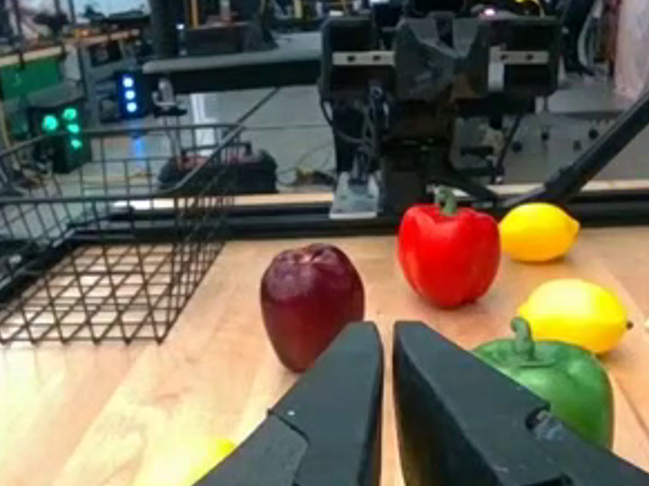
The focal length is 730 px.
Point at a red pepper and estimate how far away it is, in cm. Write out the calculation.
Pixel: (451, 257)
Edges: (402, 223), (492, 280)
Apparent size = √((492 - 402)² + (280 - 223)²) = 107 px
Real size ≈ 8.3 cm
Depth = focal length · real size / apparent size = 730 · 8.3 / 107 = 56.6 cm
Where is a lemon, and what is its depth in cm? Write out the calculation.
Pixel: (574, 313)
Edges: (524, 301), (624, 325)
Apparent size = √((624 - 524)² + (325 - 301)²) = 103 px
Real size ≈ 6.5 cm
Depth = focal length · real size / apparent size = 730 · 6.5 / 103 = 46.1 cm
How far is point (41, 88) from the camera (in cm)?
534.0
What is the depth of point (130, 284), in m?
0.670
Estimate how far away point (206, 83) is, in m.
1.382
